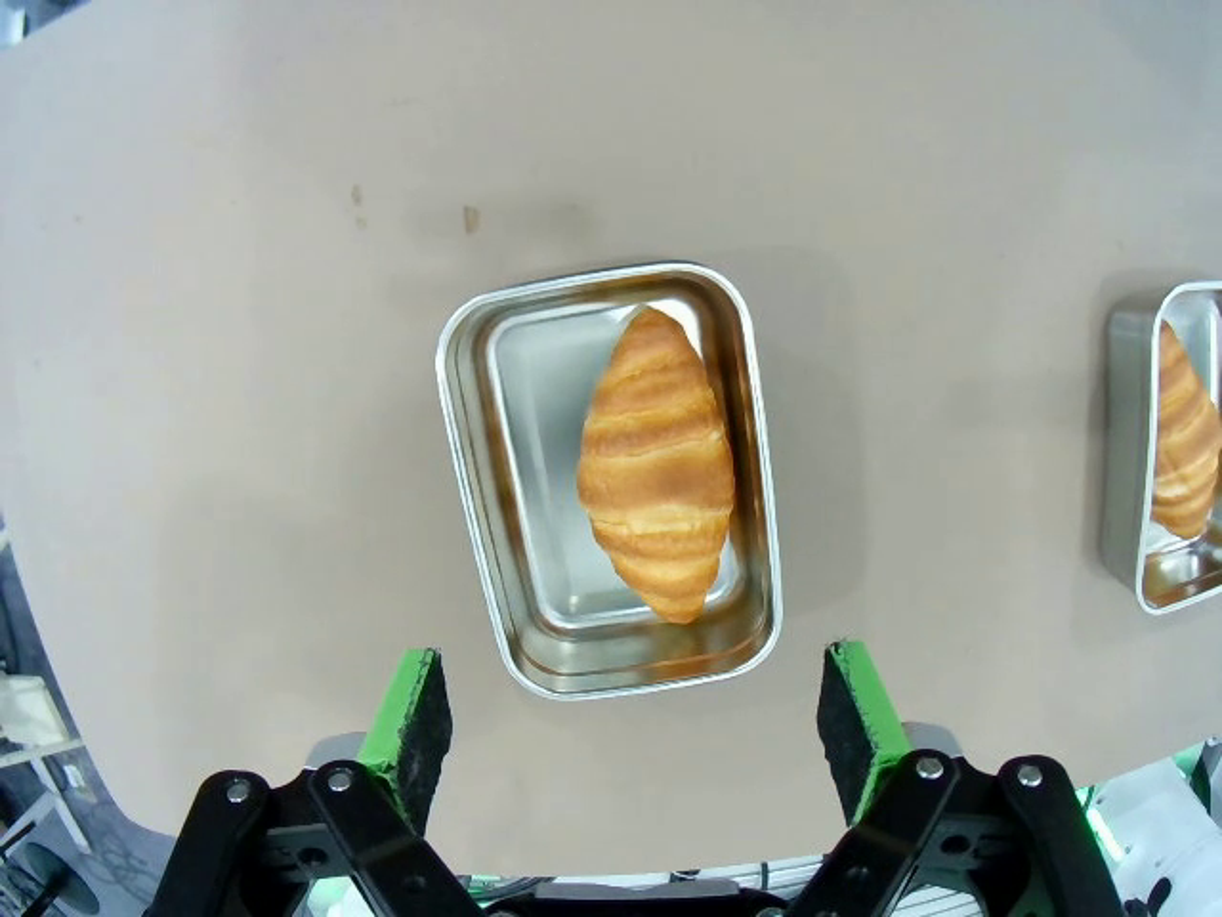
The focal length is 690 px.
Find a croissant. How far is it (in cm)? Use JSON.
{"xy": [655, 469], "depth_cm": 28.8}
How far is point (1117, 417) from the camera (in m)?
0.311
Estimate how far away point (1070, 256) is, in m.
0.301
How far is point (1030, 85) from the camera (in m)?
0.277
